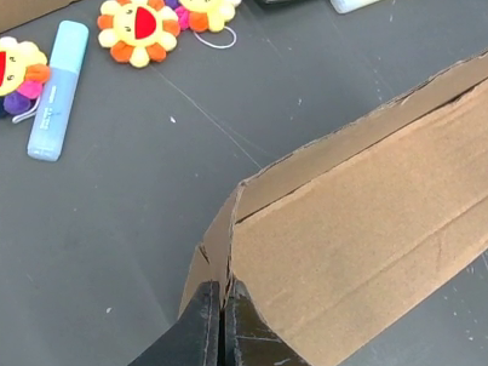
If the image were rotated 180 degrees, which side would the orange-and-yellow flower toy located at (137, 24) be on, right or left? right
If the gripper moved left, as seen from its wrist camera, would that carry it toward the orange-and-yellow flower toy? yes
